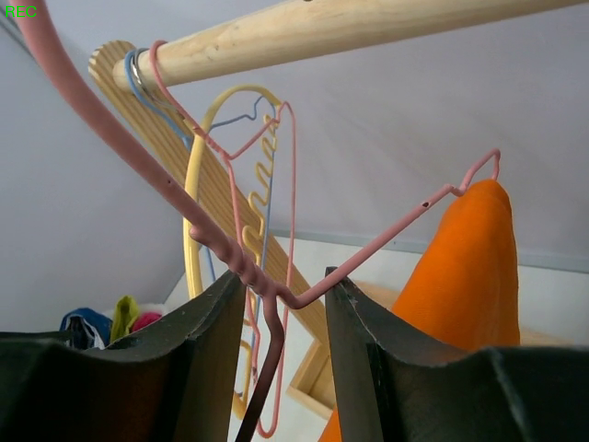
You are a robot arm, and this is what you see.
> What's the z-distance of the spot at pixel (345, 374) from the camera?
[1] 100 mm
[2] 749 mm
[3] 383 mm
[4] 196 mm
[1] 100 mm
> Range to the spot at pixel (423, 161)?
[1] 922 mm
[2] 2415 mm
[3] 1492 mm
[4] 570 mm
[4] 570 mm
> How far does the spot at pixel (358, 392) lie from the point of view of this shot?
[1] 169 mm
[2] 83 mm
[2] 83 mm
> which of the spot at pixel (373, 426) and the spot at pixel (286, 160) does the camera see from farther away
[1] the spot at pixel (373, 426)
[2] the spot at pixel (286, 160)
[2] the spot at pixel (286, 160)
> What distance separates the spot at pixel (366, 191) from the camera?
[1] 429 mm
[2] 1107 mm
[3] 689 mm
[3] 689 mm
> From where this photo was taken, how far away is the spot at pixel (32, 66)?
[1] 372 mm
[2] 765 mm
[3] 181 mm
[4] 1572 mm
[2] 765 mm
